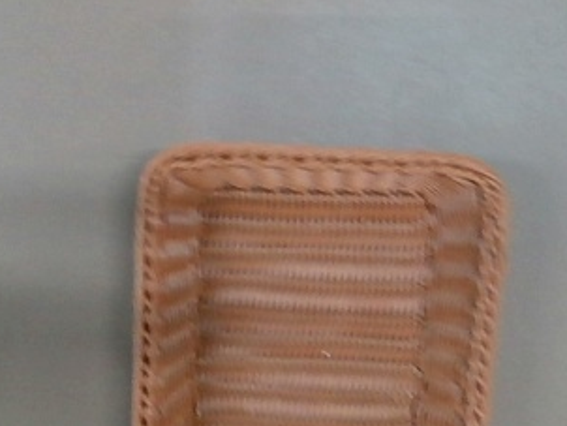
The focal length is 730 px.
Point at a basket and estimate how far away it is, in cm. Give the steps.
Pixel: (318, 286)
Opposite edges: (136, 377), (489, 392)
Size in pixels = √((489 - 136)² + (392 - 377)²) = 353 px
Actual size ≈ 23.9 cm
Distance from the camera = focal length × actual size / size in pixels = 730 × 23.9 / 353 = 49.4 cm
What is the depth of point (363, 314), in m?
0.539
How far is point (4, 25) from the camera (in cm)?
51.4
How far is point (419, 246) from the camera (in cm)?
53.1
